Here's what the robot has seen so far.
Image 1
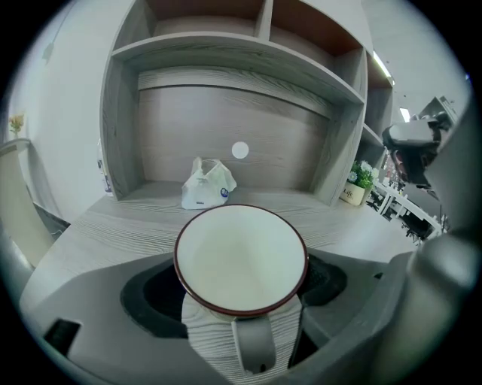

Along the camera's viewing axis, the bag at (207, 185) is 22.3 cm out.
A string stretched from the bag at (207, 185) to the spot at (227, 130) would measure 17.5 cm.
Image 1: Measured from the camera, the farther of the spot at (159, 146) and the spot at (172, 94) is the spot at (159, 146).
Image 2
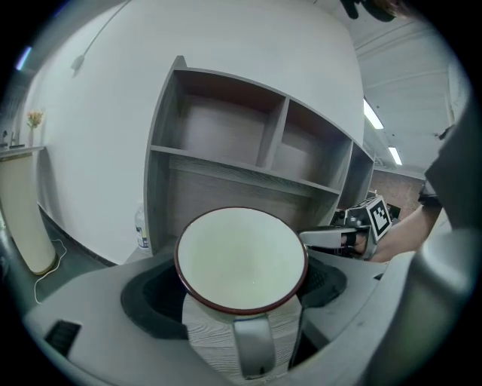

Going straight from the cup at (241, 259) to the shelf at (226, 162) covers 22.5 cm.
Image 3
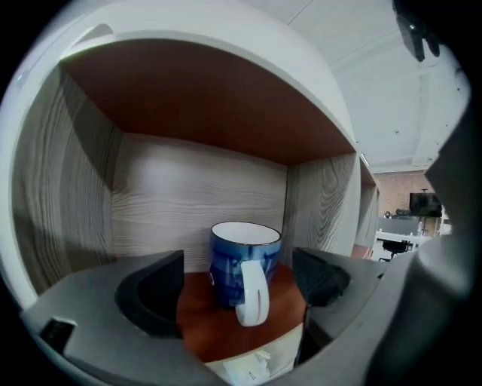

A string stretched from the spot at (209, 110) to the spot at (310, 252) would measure 14.3 cm.
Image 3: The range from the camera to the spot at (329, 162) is 14.1 cm.
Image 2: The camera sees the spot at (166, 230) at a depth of 40.6 cm.
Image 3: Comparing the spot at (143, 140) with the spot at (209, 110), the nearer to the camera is the spot at (209, 110).
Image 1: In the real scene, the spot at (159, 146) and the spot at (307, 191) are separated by 54.1 cm, point to point.
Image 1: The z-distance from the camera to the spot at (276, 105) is 27.3 cm.
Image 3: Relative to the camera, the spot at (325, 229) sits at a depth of 13.8 cm.
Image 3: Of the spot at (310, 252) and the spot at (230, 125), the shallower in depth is the spot at (310, 252).
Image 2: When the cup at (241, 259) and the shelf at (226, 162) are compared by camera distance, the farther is the shelf.
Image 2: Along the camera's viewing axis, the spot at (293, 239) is 8.6 cm out.
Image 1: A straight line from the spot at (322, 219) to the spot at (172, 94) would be 51.8 cm long.
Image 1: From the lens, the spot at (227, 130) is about 29.4 cm away.
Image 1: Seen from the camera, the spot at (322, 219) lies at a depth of 25.7 cm.
